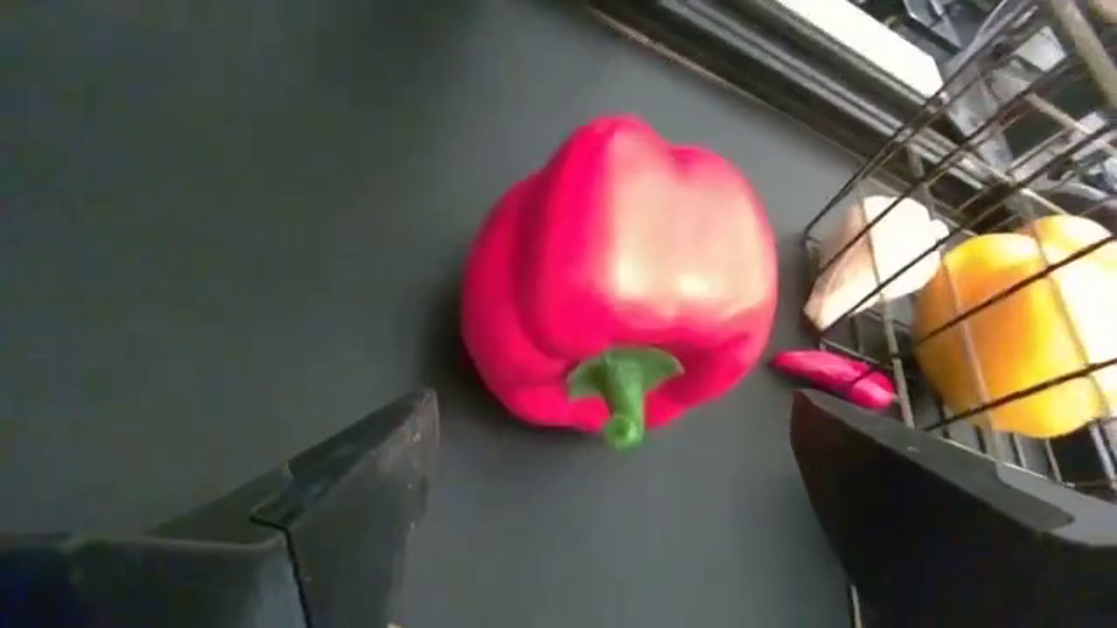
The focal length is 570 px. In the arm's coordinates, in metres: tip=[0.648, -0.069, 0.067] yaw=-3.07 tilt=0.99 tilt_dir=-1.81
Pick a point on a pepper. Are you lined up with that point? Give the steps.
Pepper: at (620, 281)
Going straight down, the gripper lands at: (504, 491)
Gap right in the picture ≈ -0.002 m
Gap up in the picture ≈ 0.026 m
Picture right, in the arm's axes = (cos(yaw), sin(yaw)) = (cos(-3.07), sin(-3.07)) = (-0.997, -0.072)
Picture up, in the arm's axes = (-sin(yaw), cos(yaw)) = (0.072, -0.997)
Move = gap right × picture right + gap up × picture up = -0.002 × (-0.997, -0.072) + 0.026 × (0.072, -0.997) = (0.004, -0.026) m
Target = tip + move = (0.648, -0.069) + (0.004, -0.026) = (0.652, -0.095) m
Distance to move = √(0.004² + (-0.026)²) = 0.026 m
Lined up (within 0.02 m)? 0.026 ≥ 0.02, so no
